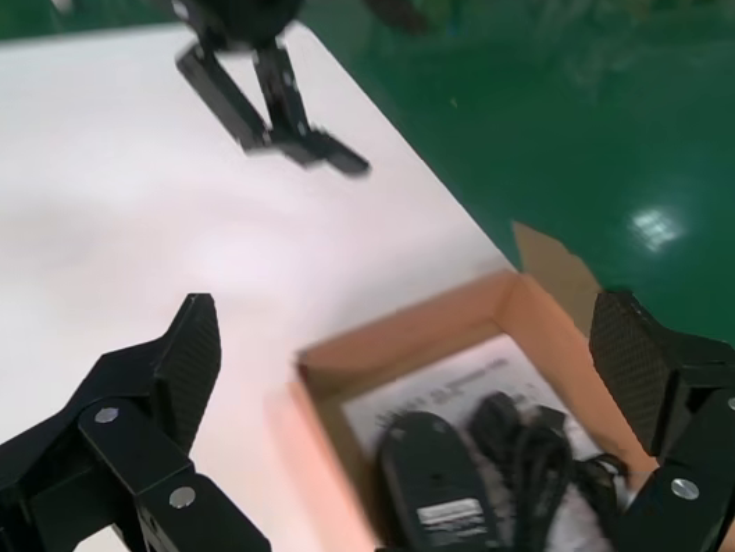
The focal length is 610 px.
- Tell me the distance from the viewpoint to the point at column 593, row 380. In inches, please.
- 15.7 in
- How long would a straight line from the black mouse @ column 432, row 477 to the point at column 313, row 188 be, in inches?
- 11.2 in
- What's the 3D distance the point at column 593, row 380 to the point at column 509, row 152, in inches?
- 66.5 in
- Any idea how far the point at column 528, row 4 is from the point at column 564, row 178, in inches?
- 48.0 in
